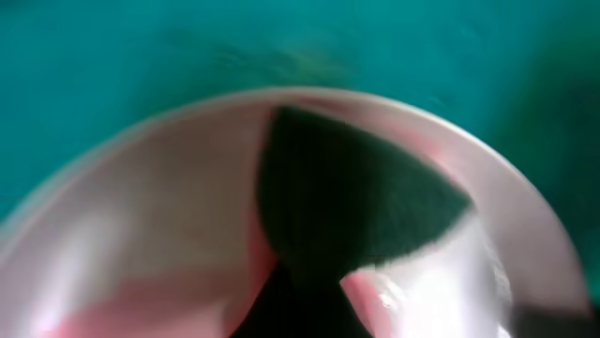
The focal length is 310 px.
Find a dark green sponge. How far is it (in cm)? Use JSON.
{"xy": [357, 203], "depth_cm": 10.2}
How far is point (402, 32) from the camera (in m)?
0.100
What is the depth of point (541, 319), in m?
0.106
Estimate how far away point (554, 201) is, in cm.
11.5
